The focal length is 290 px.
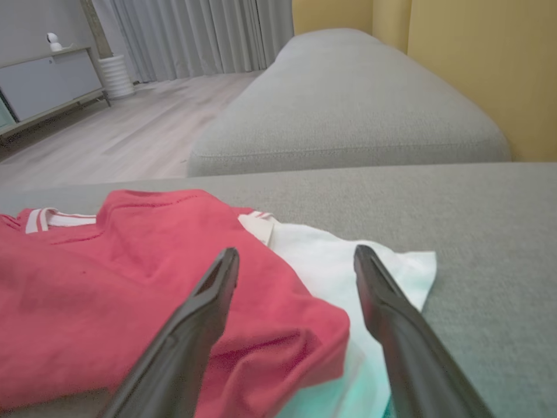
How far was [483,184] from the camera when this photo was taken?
24.9 centimetres

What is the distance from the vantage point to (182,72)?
3.535 metres

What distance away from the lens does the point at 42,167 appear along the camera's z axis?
160.9cm

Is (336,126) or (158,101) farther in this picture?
(158,101)

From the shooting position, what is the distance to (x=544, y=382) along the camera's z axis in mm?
105

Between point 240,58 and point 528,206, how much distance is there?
3.624m

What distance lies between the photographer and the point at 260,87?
77.8 centimetres

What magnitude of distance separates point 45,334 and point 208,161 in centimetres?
40.4

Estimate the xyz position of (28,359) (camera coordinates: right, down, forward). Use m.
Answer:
(-0.105, 0.063, 0.116)

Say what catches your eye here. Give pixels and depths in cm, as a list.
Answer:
- red cloth (63, 291): 13.5 cm

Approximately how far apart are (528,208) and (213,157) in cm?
43.0

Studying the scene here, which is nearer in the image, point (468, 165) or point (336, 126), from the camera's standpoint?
point (468, 165)

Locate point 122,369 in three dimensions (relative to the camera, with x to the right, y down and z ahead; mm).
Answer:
(-61, 63, 109)

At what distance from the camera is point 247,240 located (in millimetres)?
172

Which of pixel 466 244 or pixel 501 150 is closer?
pixel 466 244

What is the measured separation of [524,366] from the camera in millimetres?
111

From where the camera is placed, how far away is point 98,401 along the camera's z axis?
12.2 centimetres

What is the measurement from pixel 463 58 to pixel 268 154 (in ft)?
1.851
